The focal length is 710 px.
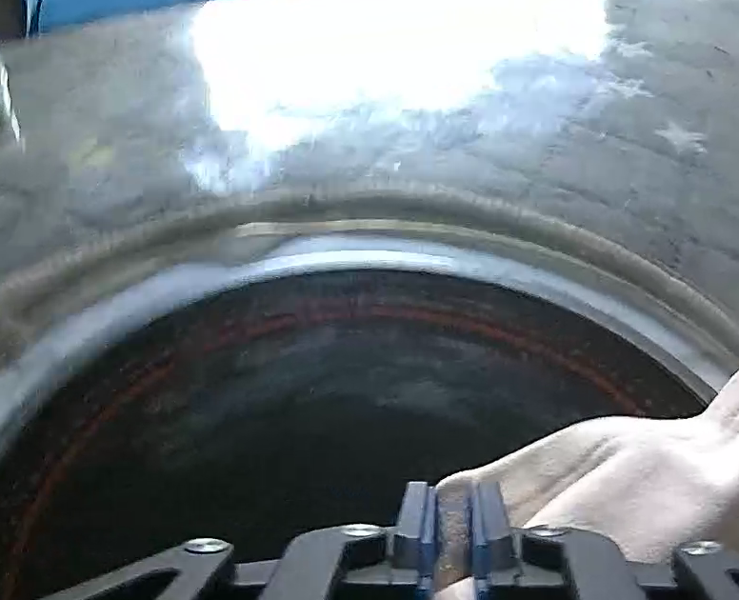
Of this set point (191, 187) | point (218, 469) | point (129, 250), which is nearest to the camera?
point (218, 469)

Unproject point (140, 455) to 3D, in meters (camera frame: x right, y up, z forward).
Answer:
(-0.063, -0.041, 0.182)

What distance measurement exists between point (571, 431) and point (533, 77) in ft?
0.663

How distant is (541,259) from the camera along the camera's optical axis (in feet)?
0.771

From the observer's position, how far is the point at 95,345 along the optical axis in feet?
0.678

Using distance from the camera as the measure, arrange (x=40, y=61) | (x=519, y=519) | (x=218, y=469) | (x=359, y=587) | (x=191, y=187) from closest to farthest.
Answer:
(x=359, y=587) < (x=519, y=519) < (x=218, y=469) < (x=191, y=187) < (x=40, y=61)

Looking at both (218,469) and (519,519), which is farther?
(218,469)

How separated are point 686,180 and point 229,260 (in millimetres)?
183

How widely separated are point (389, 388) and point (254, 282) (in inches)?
2.31

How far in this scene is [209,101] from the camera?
0.987ft

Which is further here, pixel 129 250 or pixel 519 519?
pixel 129 250

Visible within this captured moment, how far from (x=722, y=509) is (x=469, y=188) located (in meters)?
0.152

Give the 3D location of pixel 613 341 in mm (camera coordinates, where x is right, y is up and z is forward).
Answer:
(76, -13, 211)

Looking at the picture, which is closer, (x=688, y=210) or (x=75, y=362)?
(x=75, y=362)

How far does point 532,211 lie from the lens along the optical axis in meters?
0.251

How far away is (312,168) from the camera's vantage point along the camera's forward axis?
0.266 meters

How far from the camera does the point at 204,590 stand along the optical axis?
0.083 metres

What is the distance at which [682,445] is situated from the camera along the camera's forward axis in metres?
0.165

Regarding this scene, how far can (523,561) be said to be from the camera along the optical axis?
0.103 meters

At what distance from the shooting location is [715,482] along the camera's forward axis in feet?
0.500

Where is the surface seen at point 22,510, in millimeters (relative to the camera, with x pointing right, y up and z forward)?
(-95, -55, 168)

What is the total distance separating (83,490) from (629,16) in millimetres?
387

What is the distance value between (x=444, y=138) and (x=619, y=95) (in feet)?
0.326
